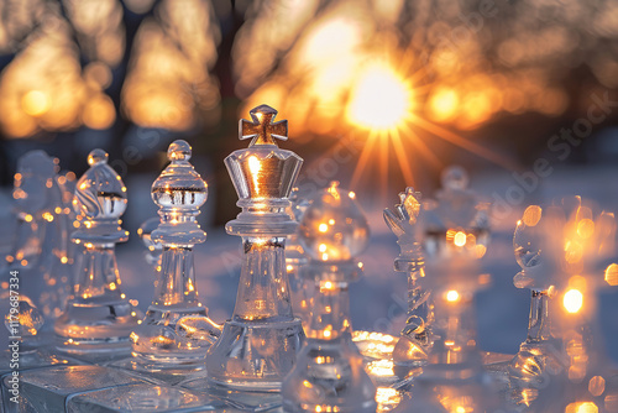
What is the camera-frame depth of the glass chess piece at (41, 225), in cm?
74.7
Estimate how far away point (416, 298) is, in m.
0.623
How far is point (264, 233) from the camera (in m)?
0.584
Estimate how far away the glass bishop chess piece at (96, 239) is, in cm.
67.2
